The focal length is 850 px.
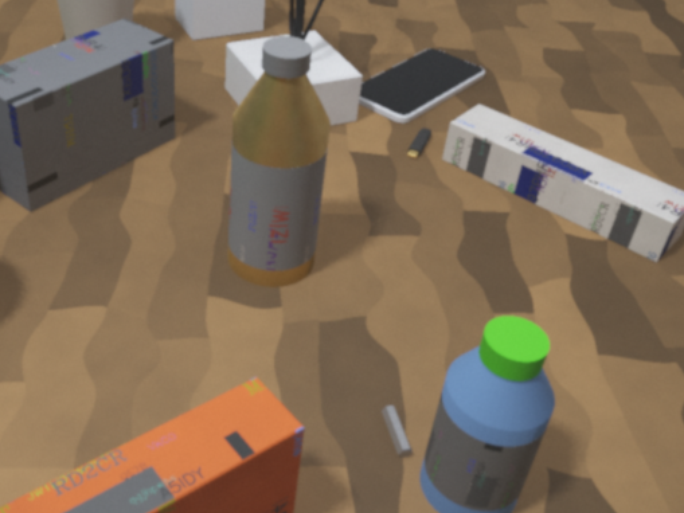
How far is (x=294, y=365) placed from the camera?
534 millimetres

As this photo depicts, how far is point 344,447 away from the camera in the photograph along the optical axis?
19.28 inches

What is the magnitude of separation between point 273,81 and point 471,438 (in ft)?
0.775

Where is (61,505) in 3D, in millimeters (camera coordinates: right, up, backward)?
(-115, -103, -343)

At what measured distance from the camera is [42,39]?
841mm

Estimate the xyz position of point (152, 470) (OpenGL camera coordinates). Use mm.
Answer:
(-81, -92, -362)

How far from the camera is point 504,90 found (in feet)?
2.789

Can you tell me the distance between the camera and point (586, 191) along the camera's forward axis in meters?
0.667

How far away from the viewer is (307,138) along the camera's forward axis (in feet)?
1.706

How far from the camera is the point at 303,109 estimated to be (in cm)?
51.6

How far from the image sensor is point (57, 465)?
1.493 feet
